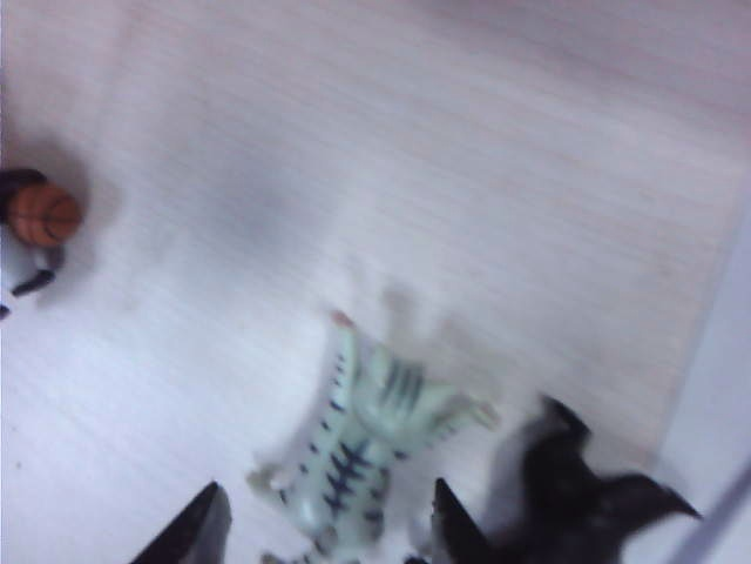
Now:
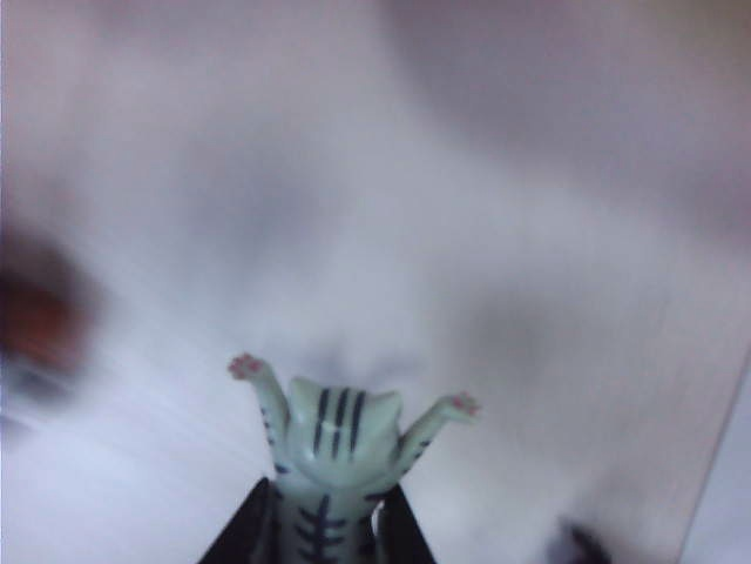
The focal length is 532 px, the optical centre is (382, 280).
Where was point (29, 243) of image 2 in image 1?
[28, 142]
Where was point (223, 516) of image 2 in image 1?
[214, 410]
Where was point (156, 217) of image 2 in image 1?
[153, 113]
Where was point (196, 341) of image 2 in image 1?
[191, 237]
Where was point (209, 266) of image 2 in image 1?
[205, 161]
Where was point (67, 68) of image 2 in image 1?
out of view
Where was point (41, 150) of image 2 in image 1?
[42, 48]
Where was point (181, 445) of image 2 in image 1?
[174, 342]
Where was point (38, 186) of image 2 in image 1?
[38, 84]
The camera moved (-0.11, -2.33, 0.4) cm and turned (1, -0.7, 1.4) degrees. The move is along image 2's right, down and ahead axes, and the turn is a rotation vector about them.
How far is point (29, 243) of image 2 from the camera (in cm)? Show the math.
Same point in image 1: (28, 142)
Lens distortion: small
Without the rotation = (28, 142) rotated by (-1, 0.7, -1.4) degrees = (36, 161)
Shift in y = 161 - 243 = -82 px
Pixels from centre = 161 - 280 = -119 px
Depth = (focal length · move down - pixels from centre · move ahead) / shift = (532 · (-2.33) - (-119) · 0.4) / (-82) = (-1239.56 - (-47.6)) / (-82) = -1191.96 / (-82) = 14.5 cm
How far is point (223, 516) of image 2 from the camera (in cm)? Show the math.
Same point in image 1: (214, 410)
Lens distortion: small
Without the rotation = (214, 410) rotated by (-1, 0.7, -1.4) degrees = (224, 423)
Shift in y = 423 - 516 = -93 px
Pixels from centre = 423 - 280 = 143 px
Depth = (focal length · move down - pixels from centre · move ahead) / shift = (532 · (-2.33) - 143 · 0.4) / (-93) = (-1239.56 - 57.2) / (-93) = -1296.76 / (-93) = 13.9 cm
